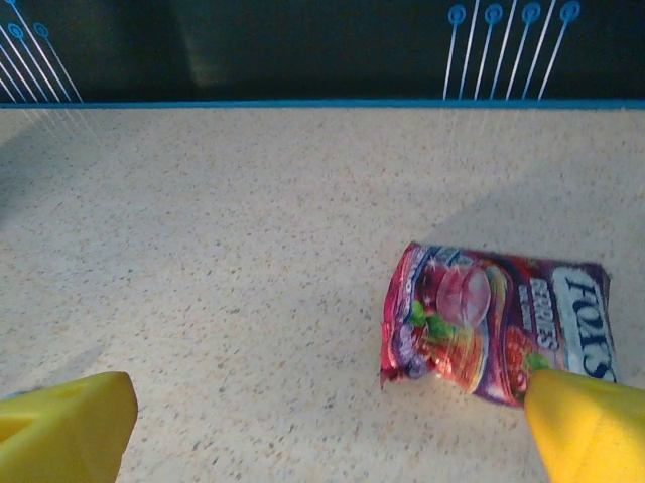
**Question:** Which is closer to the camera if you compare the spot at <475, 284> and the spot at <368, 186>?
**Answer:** spot at <475, 284>

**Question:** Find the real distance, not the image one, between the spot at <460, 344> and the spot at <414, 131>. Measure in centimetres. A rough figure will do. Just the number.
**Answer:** 28

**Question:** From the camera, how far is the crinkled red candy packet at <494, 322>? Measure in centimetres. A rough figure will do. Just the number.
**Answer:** 23

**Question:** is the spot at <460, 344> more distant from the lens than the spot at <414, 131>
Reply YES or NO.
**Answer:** NO

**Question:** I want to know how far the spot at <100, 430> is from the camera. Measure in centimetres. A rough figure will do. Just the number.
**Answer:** 8

